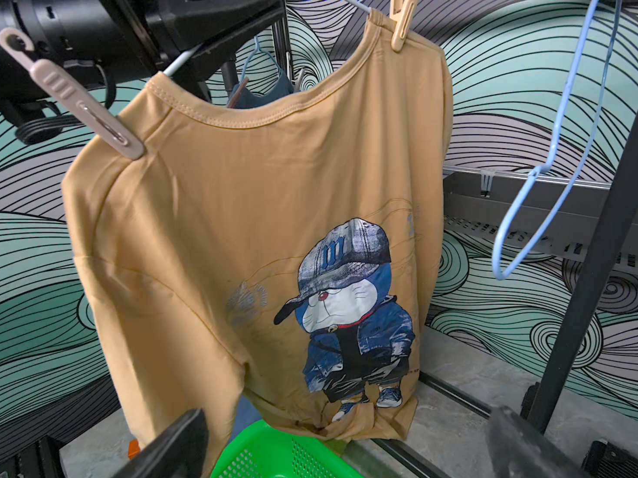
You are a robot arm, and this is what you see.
<question>Suppose a leash fixed at the camera lets a toy go as far as the pink hooked clothespin at pixel 84,108 at most. Could the toy get to the tan clothespin at pixel 399,22?</question>
<answer>no</answer>
<question>Seen from the camera, would moving rightward make the gripper's sideways miss of the tan clothespin at pixel 399,22 worse?</question>
<answer>no</answer>
<question>When shrinking the frame from the right edge only, which survives the crop longest, the pink hooked clothespin at pixel 84,108 or the tan clothespin at pixel 399,22?</question>
<answer>the pink hooked clothespin</answer>
<question>Is the horizontal gap from the pink hooked clothespin at pixel 84,108 to the right edge bigger than half the image width?</question>
<answer>yes</answer>
<question>A time-of-flight sensor at the camera times light round trips. Which gives the shorter round trip: the pink hooked clothespin at pixel 84,108 or the tan clothespin at pixel 399,22?</question>
<answer>the pink hooked clothespin</answer>
